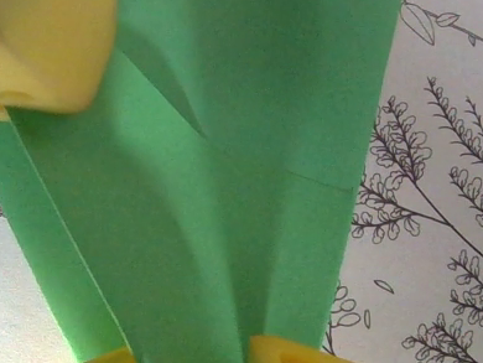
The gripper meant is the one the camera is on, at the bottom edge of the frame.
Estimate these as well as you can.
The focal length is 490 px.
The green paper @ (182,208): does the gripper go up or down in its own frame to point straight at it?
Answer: up
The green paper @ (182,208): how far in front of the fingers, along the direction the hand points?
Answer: 0.018m
